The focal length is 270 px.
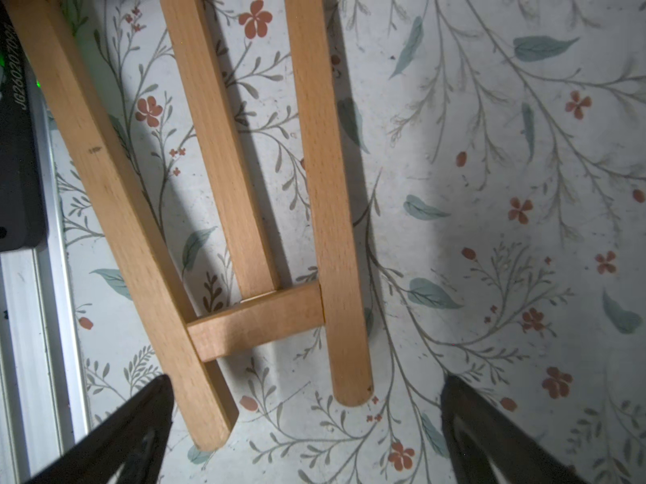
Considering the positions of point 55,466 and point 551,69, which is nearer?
point 55,466

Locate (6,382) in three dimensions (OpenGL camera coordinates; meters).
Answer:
(-0.189, -0.078, -0.154)

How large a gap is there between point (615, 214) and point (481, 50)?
11.3cm

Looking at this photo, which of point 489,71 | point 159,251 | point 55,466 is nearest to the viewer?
point 55,466

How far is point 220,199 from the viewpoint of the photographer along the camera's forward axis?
0.454 feet

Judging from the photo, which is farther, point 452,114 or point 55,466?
point 452,114

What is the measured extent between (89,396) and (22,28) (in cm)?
18.4

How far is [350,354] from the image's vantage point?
0.125 metres

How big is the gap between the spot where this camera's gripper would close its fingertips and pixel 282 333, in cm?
3.5

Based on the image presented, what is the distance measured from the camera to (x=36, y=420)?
15.4 centimetres

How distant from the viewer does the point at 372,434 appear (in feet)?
0.523

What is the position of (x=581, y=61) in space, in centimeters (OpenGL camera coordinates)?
(14.1, 9.2, -15.4)

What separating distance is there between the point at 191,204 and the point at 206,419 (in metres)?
0.103

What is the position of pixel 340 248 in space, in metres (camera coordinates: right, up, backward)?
(0.008, -0.003, -0.126)

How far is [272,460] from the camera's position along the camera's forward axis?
159 millimetres

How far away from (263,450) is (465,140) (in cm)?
20.1

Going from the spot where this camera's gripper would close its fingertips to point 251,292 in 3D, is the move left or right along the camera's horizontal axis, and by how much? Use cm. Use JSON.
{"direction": "left", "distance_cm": 3.3}

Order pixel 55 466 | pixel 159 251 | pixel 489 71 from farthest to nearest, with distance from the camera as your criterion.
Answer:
pixel 489 71
pixel 159 251
pixel 55 466

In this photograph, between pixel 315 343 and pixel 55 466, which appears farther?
pixel 315 343

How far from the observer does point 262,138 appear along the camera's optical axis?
0.499 ft

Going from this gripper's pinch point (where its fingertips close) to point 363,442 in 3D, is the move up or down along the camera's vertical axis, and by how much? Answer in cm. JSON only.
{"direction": "down", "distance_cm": 5.8}

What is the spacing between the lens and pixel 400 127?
0.153 m

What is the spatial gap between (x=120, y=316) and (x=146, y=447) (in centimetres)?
9.8

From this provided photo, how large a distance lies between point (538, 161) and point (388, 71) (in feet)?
0.312

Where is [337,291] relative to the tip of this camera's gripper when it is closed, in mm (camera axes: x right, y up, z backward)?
(11, 28, -30)

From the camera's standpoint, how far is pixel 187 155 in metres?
0.151

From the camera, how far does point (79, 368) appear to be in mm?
153
